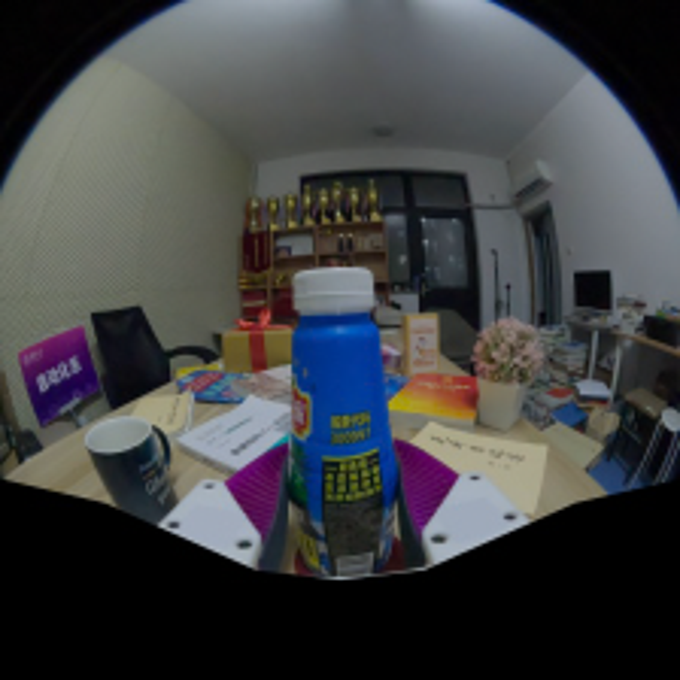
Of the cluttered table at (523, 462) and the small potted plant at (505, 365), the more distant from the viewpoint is the small potted plant.
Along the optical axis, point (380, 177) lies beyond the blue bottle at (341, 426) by 3.0 m.
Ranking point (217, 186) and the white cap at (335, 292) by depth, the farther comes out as point (217, 186).
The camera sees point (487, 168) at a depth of 2.8 m.
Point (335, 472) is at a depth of 0.1 m.
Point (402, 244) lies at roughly 3.2 m from the camera.
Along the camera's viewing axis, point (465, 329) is 2.6 m out.
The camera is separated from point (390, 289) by 3.3 m.
